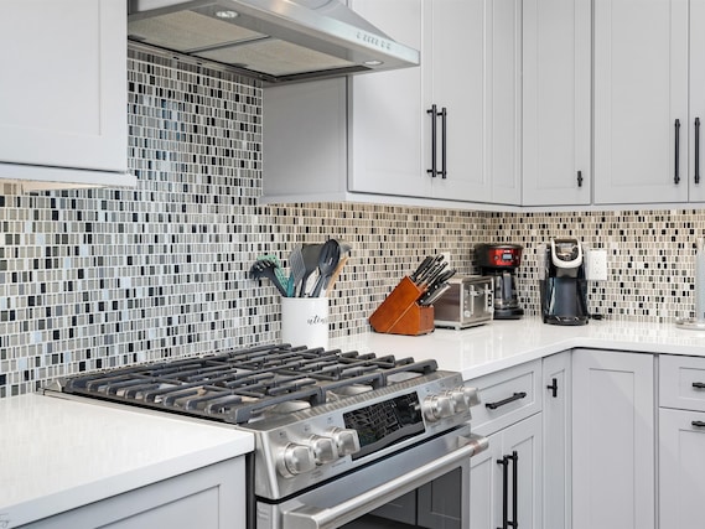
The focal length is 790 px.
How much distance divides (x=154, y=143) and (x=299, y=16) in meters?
0.57

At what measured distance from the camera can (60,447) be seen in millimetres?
1308

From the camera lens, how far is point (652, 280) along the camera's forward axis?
3.25 m

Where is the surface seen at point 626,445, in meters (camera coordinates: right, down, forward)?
(0.92, 0.61, 2.64)

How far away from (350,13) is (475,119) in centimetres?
96

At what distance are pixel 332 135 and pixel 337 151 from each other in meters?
0.05

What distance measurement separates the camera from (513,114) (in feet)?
10.2

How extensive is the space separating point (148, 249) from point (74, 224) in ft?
0.75

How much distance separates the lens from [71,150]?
1.47 metres

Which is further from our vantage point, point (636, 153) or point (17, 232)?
point (636, 153)

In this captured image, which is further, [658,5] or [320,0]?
[658,5]

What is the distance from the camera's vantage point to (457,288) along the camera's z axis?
2856 mm

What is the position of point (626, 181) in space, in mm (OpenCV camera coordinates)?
(1039, -315, 2980)

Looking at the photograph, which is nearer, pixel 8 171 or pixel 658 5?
pixel 8 171

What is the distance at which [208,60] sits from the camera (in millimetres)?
2148

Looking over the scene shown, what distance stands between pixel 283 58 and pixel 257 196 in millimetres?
450

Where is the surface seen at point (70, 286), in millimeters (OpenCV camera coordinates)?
(-663, 52, 1849)

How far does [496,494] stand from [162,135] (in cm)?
138

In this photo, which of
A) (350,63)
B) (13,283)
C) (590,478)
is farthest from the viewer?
(590,478)

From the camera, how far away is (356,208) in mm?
2793

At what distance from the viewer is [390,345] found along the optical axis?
2.50 m

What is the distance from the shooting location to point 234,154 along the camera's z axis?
2.31 meters

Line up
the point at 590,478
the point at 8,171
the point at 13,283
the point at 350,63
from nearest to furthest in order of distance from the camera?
the point at 8,171 < the point at 13,283 < the point at 350,63 < the point at 590,478
